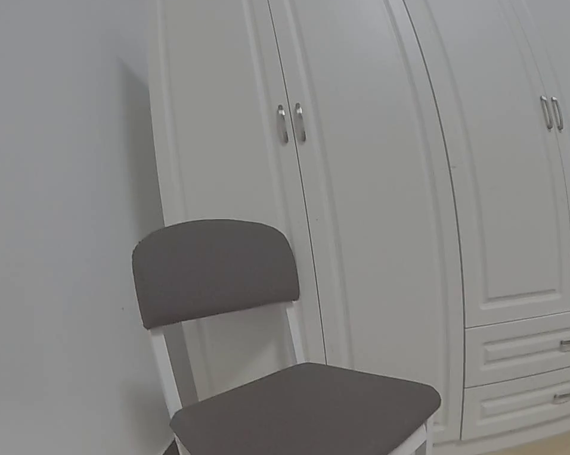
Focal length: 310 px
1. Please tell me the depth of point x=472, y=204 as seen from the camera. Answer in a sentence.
The z-distance from the camera to point x=472, y=204 is 78.6cm.
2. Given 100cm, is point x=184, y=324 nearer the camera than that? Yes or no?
yes
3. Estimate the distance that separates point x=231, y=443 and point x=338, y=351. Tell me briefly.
Straight-line distance, point x=231, y=443 to point x=338, y=351: 47.8cm.
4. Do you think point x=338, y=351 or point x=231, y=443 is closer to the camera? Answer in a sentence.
Looking at point x=338, y=351 and point x=231, y=443, what sits nearer the lens is point x=231, y=443.
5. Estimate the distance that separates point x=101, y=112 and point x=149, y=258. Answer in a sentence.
In the real scene, point x=101, y=112 and point x=149, y=258 are separated by 73.9cm, point to point.
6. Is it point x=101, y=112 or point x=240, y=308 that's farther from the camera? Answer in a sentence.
Of point x=101, y=112 and point x=240, y=308, the camera is farther from point x=101, y=112.
